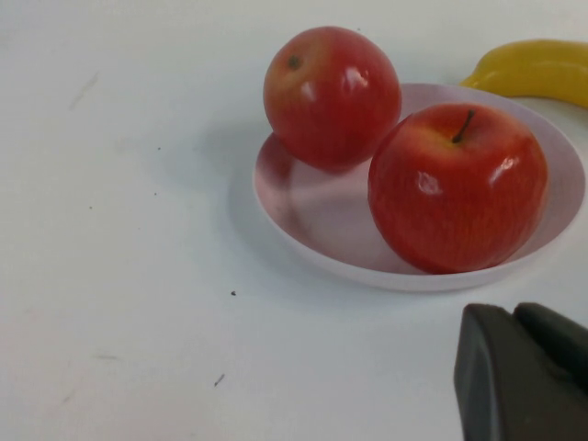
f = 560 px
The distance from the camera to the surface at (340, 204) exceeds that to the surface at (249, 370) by 7.5 centimetres.
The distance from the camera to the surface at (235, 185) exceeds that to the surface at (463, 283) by 8.6 centimetres.
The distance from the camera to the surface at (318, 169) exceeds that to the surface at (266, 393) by 10.7 centimetres.
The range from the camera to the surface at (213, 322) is 27.5 centimetres.
